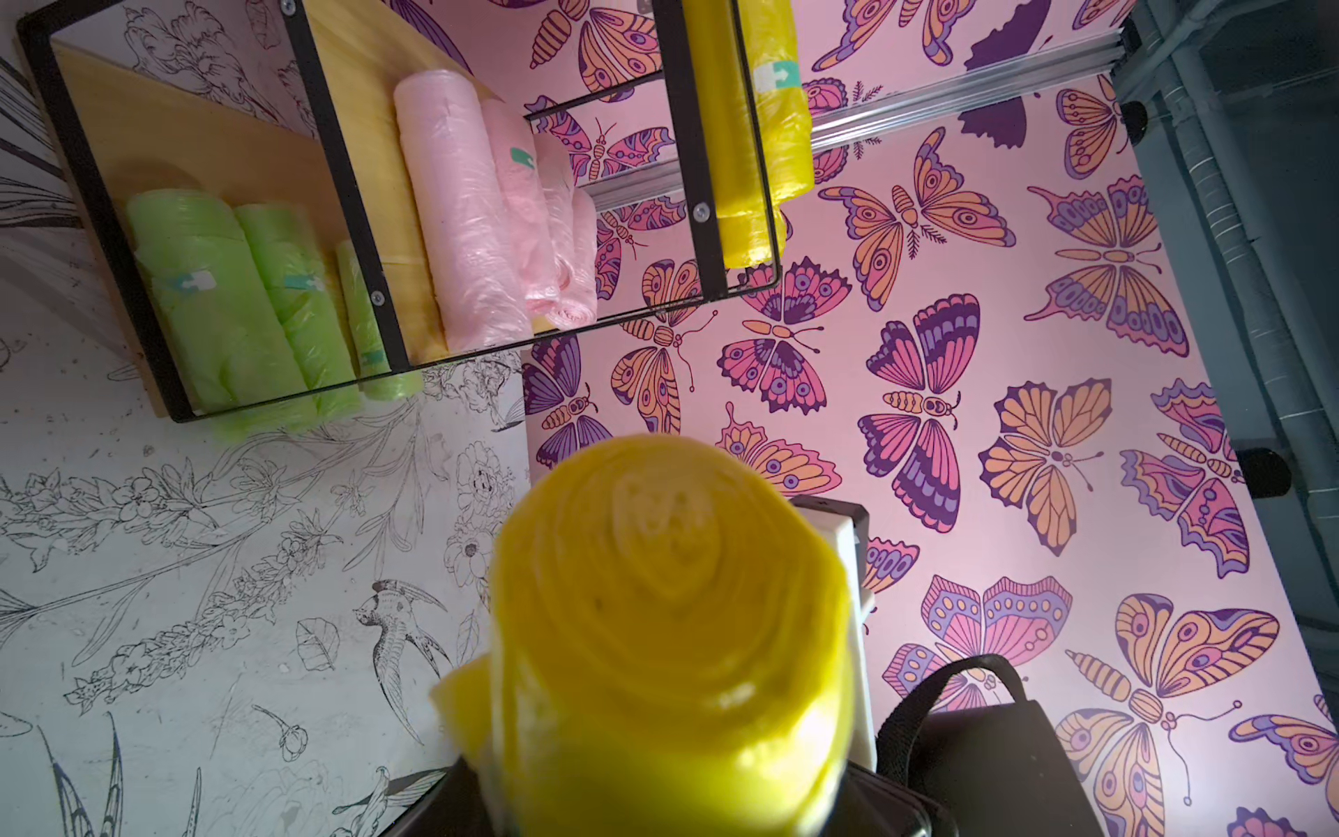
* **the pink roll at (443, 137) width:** 4.8 cm
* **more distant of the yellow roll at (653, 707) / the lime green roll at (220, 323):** The lime green roll
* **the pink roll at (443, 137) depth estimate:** 26.4 cm
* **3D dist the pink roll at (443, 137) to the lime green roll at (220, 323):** 16.5 cm
